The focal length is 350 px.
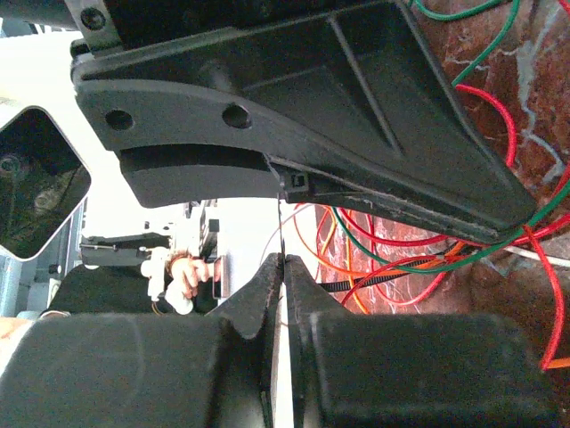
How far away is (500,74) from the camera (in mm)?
114

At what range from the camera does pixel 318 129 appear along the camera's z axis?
0.087 m

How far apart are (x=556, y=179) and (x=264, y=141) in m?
0.082

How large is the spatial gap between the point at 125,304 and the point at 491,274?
39.79 inches

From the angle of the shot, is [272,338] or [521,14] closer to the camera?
[272,338]

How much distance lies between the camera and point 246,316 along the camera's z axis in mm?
78

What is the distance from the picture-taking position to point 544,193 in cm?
10.0

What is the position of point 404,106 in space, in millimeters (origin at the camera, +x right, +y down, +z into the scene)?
(32, -30, 94)

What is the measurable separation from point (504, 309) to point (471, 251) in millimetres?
22

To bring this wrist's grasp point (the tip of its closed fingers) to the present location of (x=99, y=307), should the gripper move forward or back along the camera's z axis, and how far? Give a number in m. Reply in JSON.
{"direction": "forward", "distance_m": 0.807}

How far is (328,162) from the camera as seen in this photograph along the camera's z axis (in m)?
0.090

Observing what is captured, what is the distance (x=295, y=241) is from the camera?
30.7 cm

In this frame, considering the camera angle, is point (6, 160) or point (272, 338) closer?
point (272, 338)

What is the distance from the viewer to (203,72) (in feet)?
0.278

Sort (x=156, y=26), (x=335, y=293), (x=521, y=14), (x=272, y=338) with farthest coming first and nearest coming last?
(x=335, y=293), (x=521, y=14), (x=156, y=26), (x=272, y=338)

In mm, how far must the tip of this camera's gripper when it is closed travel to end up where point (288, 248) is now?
176

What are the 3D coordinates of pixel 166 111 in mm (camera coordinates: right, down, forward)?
(-31, -27, 89)

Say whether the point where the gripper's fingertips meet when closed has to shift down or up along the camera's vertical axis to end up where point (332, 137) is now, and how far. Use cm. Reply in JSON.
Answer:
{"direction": "up", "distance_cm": 3.7}

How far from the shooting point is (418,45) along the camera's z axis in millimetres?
95

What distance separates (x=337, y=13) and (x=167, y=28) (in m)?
0.042

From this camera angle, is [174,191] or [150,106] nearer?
[150,106]

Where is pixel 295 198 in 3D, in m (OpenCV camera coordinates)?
(0.002, -0.006, 0.111)

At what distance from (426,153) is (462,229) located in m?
0.022

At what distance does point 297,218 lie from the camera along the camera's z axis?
30.5cm

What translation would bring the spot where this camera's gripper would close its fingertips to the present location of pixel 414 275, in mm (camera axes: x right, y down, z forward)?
(62, 8, 5)

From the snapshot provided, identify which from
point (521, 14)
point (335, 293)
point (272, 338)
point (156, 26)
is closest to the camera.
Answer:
point (272, 338)

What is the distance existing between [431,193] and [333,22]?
0.048 metres
